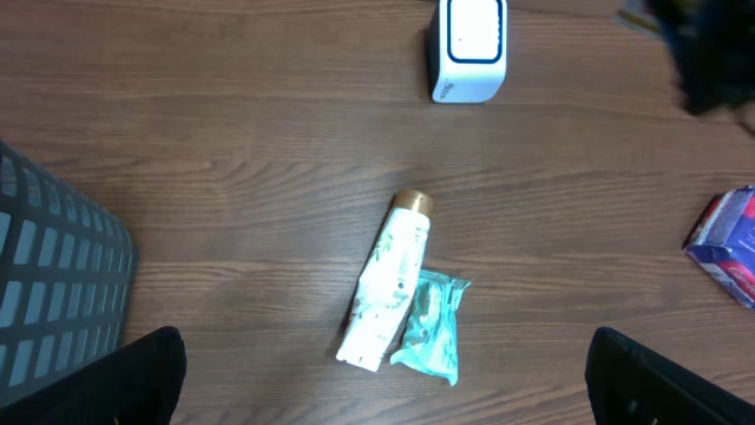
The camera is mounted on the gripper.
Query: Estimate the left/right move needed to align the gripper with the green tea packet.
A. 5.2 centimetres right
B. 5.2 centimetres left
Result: A
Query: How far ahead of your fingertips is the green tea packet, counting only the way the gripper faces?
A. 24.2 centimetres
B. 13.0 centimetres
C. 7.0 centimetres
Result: A
